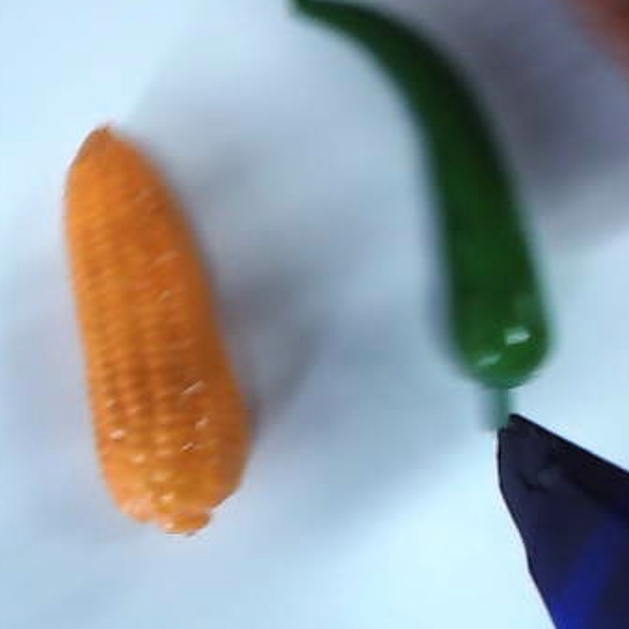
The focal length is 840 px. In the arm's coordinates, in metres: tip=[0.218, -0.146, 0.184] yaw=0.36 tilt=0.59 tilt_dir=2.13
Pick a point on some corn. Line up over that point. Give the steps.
Corn: pixel (151, 334)
Where the gripper would land: (287, 455)
Error right in the image ≈ -0.038 m
Error up in the image ≈ 0.036 m
Image right, in the arm's axes = (cos(yaw), sin(yaw)) = (cos(0.36), sin(0.36)) = (0.936, 0.352)
Image up, in the arm's axes = (-sin(yaw), cos(yaw)) = (-0.352, 0.936)
Move = error right × image right + error up × image up = -0.038 × (0.936, 0.352) + 0.036 × (-0.352, 0.936) = (-0.048, 0.020) m
Target = tip + move = (0.218, -0.146) + (-0.048, 0.020) = (0.170, -0.126) m
Length of the move = √((-0.048)² + 0.020²) = 0.052 m
Lined up already (within 0.02 m)? 0.052 ≥ 0.02, so no
